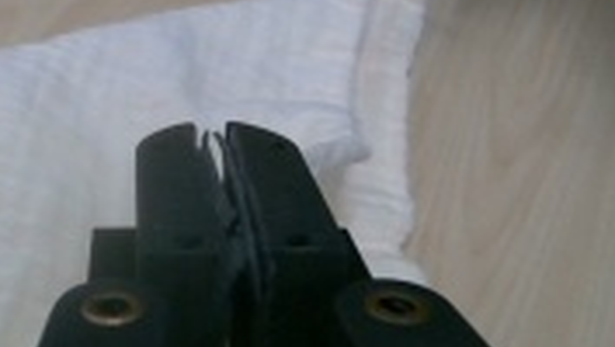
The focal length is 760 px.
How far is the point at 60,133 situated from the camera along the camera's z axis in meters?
0.20

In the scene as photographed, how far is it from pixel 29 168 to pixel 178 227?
0.12m

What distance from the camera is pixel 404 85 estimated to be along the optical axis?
0.933ft

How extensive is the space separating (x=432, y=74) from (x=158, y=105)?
12.2 centimetres

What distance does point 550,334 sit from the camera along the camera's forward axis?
24.1 centimetres

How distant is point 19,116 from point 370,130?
118mm

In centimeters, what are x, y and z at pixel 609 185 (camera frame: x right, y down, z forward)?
(10.3, 0.4, 29.4)

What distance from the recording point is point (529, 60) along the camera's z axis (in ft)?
1.07

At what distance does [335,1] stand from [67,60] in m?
0.10

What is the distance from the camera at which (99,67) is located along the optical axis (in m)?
0.22

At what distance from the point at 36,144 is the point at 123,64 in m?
0.04

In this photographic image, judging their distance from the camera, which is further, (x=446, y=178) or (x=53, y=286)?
(x=446, y=178)

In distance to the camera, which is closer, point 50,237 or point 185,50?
point 50,237

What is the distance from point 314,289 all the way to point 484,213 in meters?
0.19

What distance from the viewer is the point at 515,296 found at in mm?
245

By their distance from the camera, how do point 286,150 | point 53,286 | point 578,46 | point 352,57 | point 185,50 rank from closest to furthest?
point 286,150 < point 53,286 < point 185,50 < point 352,57 < point 578,46

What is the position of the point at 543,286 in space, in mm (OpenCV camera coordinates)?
(69, 34, 252)

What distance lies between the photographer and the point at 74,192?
0.632 ft

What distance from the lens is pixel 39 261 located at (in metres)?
0.18

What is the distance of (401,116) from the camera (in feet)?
0.90

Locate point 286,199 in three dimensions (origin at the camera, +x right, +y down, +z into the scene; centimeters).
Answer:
(-0.3, 0.3, 9.0)

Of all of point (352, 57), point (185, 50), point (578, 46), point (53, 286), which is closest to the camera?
point (53, 286)
